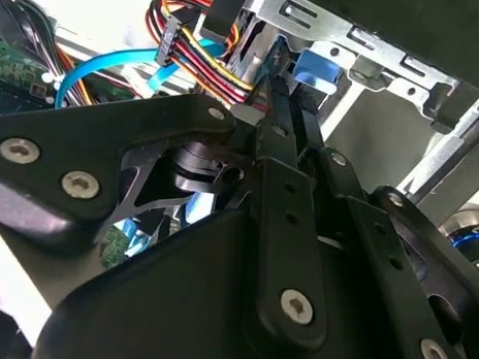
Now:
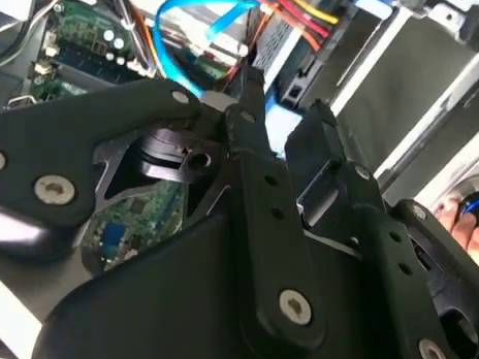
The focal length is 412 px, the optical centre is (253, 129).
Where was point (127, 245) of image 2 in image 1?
hidden
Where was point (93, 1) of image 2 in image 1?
hidden
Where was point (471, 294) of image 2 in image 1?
on the gripper
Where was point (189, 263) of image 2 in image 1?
on the gripper
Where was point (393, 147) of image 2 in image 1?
hidden
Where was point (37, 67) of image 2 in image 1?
out of view
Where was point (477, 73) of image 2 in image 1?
[445, 155]
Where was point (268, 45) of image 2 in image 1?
hidden
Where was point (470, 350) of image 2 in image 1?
on the gripper
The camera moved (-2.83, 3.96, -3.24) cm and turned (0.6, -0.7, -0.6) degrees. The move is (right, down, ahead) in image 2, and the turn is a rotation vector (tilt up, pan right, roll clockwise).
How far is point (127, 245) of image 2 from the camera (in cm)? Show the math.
In image 1: hidden, so can't triangulate
Depth ≈ 45.7 cm
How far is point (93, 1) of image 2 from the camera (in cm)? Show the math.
In image 1: hidden, so can't triangulate
Depth ≈ 32.6 cm
